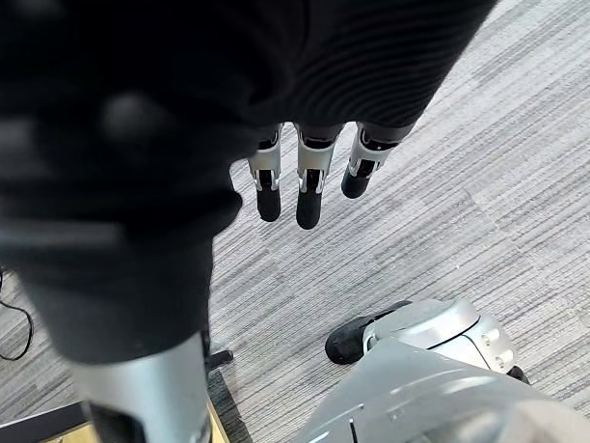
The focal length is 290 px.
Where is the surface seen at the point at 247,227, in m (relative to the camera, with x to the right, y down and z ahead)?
(-0.104, 0.013, 0.623)

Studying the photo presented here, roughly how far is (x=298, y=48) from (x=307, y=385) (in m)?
0.58

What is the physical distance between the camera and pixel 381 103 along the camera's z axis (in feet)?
0.26

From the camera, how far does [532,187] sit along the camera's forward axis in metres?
0.49

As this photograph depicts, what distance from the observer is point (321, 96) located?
7.1cm

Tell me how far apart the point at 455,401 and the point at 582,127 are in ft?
1.96

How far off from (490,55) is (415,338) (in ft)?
1.84

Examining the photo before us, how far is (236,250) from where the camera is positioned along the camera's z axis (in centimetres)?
62.0

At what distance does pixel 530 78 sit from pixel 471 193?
0.23 metres

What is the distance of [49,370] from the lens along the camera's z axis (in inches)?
27.22

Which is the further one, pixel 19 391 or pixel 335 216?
pixel 19 391

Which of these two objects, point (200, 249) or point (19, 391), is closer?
point (200, 249)

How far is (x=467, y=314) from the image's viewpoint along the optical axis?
0.834 feet

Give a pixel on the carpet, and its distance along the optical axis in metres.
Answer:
[489,183], 0.507 metres

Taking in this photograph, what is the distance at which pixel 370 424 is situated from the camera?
0.11 m

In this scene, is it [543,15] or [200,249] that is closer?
[200,249]

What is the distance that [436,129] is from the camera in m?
0.55

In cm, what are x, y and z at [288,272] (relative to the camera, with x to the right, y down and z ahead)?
(-1.3, 10.3, 57.9)
